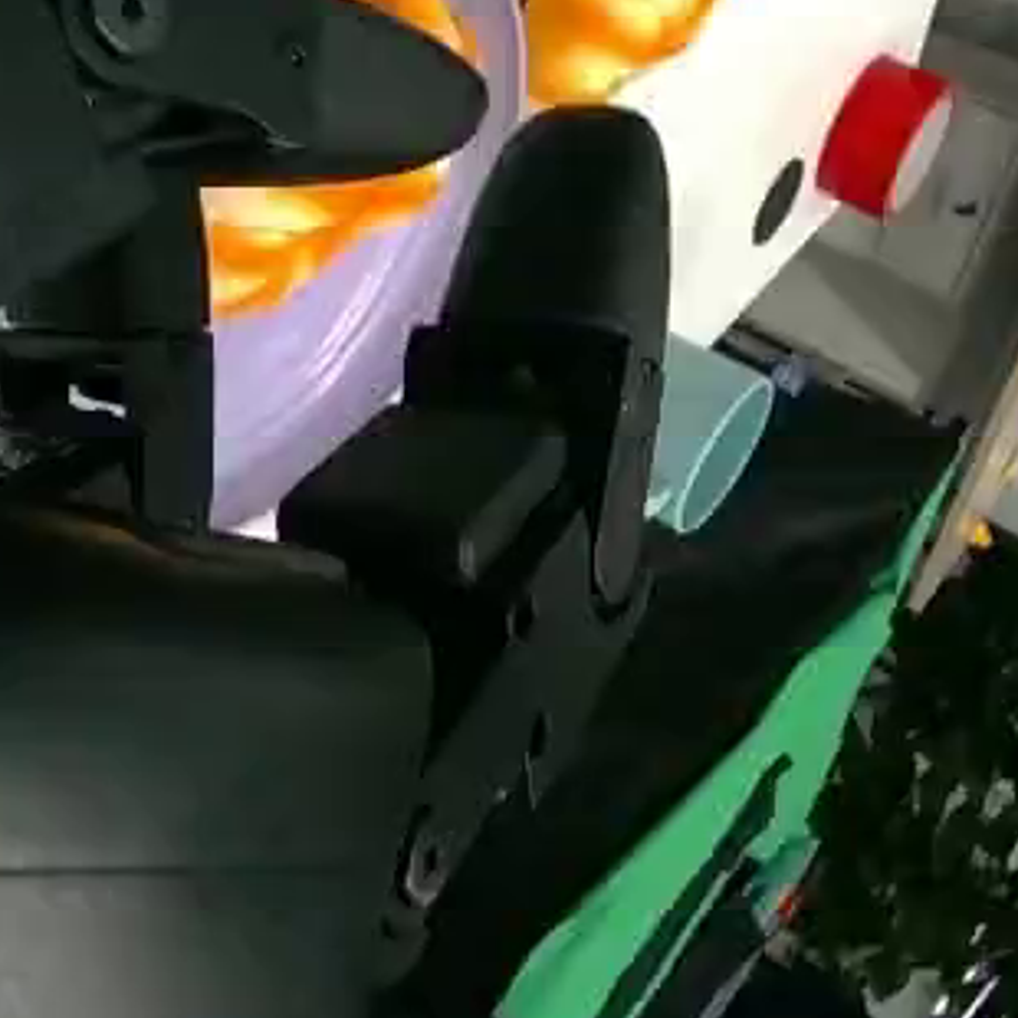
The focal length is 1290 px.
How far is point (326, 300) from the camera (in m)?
0.414
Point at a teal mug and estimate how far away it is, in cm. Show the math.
Location: (707, 438)
Edges: (670, 527), (727, 356)
Apparent size = sqrt((727 - 670)^2 + (527 - 356)^2) = 180 px
Actual size: about 7.7 cm
Depth = focal length * actual size / apparent size = 1290 * 7.7 / 180 = 55.2 cm
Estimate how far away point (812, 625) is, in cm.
107.5
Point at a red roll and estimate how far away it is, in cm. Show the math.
Location: (881, 142)
Edges: (850, 205), (919, 67)
Apparent size = sqrt((919 - 850)^2 + (205 - 67)^2) = 154 px
Actual size: about 9.1 cm
Depth = focal length * actual size / apparent size = 1290 * 9.1 / 154 = 76.2 cm
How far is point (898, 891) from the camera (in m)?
4.291
